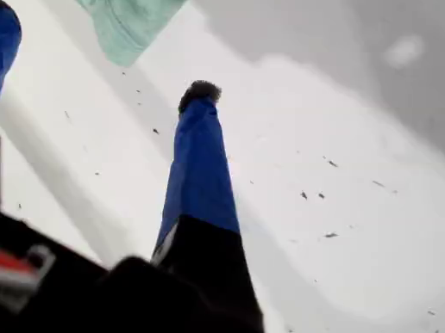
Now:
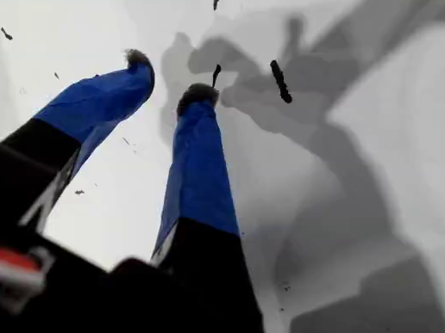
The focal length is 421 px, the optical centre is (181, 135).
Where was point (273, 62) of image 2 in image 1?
out of view
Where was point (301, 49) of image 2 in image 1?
out of view
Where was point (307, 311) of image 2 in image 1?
out of view
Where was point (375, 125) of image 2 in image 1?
out of view
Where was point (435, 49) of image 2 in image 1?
out of view
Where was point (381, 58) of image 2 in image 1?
out of view
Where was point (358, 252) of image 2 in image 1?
out of view
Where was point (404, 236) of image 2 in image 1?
out of view
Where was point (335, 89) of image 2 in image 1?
out of view
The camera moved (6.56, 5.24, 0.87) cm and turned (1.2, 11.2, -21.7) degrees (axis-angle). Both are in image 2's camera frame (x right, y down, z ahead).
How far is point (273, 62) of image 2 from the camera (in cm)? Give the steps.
Match in image 1: out of view, so can't triangulate
Depth ≈ 15.9 cm
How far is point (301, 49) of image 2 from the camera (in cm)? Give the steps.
Match in image 1: out of view, so can't triangulate
Depth ≈ 15.1 cm
